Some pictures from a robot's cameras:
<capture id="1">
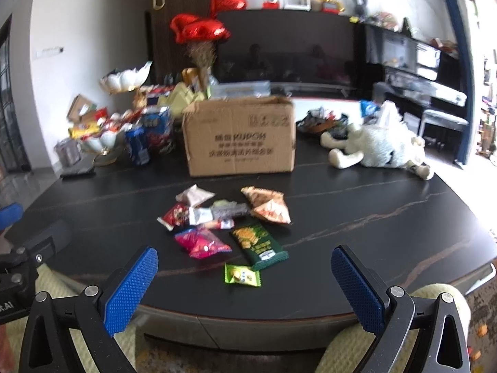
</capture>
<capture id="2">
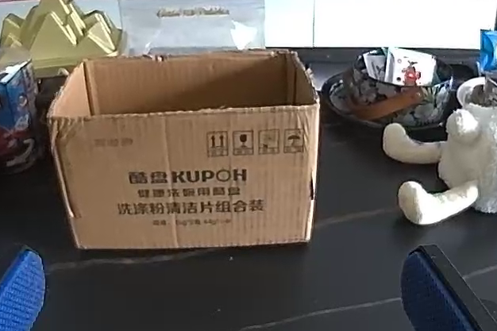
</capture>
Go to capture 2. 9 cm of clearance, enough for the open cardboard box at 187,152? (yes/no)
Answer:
No.
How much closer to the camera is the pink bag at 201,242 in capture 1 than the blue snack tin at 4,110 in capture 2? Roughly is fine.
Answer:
28 cm.
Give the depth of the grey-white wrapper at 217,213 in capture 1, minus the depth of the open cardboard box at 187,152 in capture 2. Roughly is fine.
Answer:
-8 cm.
